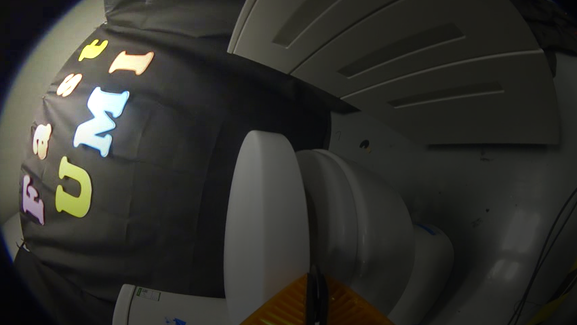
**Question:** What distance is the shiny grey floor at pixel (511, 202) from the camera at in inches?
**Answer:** 11.3 in

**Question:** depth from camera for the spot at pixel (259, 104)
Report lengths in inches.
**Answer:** 42.6 in

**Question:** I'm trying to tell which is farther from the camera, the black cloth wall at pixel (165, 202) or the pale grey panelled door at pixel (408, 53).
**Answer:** The black cloth wall

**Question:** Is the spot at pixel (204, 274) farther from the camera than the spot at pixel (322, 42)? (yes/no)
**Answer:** Yes

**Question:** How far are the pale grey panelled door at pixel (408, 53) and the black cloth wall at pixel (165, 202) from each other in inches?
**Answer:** 40.5 in

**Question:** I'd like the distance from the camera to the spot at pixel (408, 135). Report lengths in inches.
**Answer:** 19.3 in

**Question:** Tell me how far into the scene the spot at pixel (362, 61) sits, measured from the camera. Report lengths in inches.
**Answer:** 11.4 in

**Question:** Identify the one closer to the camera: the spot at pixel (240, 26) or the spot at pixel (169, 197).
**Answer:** The spot at pixel (240, 26)

